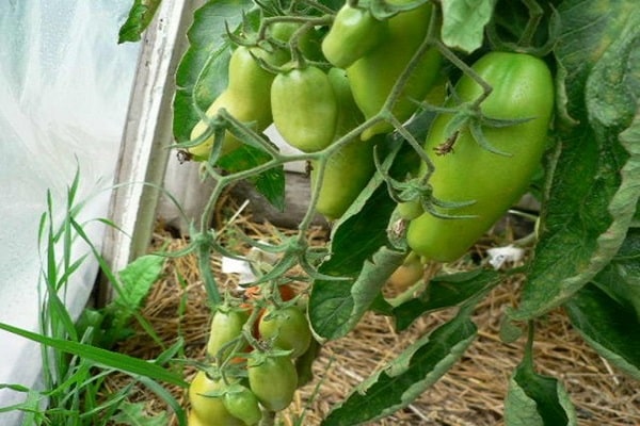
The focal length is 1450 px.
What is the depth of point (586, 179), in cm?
63.3
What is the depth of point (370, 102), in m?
0.62
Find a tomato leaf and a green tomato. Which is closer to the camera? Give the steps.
Tomato leaf: at (356, 262), depth ~ 70.9 cm
Green tomato: at (481, 163), depth ~ 61.4 cm
Comparison: 61.4 < 70.9
Closer to the camera: green tomato
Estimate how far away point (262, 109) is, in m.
0.65
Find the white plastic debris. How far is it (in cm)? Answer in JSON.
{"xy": [248, 264], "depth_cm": 105.2}
